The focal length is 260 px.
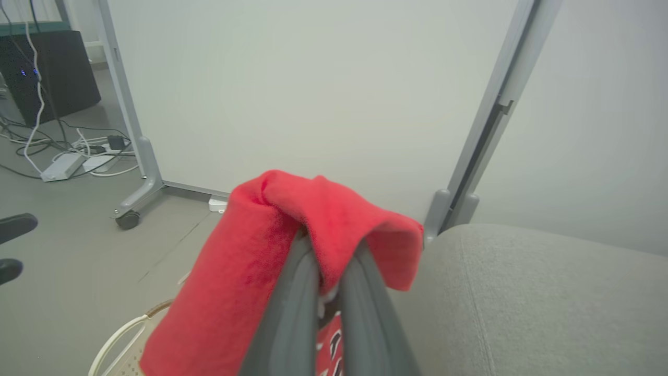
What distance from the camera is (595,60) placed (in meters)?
0.486

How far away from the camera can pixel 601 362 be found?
8.86 inches

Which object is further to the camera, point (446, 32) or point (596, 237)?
point (596, 237)

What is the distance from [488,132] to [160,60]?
86.3 centimetres

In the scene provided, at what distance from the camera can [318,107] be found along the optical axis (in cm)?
65.4

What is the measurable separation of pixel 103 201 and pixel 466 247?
1.147m

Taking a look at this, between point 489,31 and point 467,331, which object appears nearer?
point 467,331

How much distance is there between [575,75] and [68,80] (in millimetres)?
2235

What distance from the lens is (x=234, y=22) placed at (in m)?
0.581

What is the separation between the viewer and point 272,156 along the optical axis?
75.6 centimetres

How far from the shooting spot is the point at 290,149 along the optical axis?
0.731m

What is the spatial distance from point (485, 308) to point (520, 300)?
43 mm

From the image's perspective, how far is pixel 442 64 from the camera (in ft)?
1.814

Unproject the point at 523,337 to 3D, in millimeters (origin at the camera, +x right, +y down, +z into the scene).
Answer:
(202, 162, 258)

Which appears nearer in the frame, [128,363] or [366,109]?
[128,363]

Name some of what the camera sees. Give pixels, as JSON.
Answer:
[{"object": "dark cabinet", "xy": [46, 68]}]

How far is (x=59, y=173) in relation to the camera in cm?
94.0

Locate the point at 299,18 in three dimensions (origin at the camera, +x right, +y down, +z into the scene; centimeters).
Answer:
(-7.4, -36.9, 55.5)
